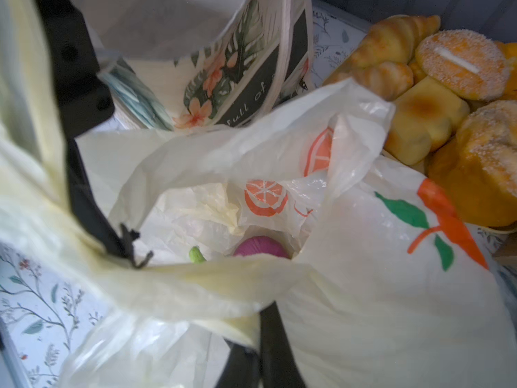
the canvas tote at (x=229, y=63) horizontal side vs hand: left
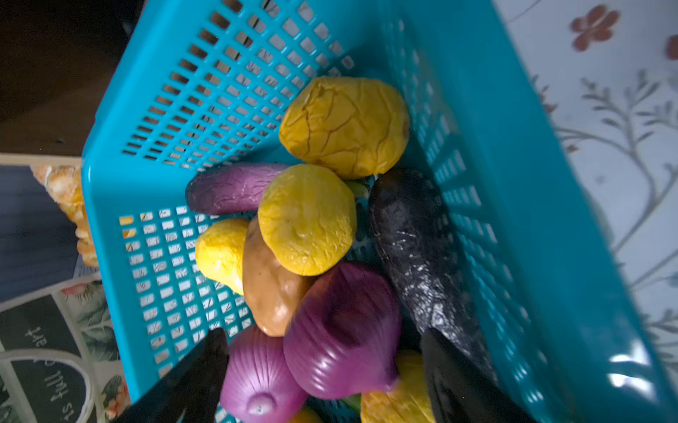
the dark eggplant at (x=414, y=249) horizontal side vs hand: right
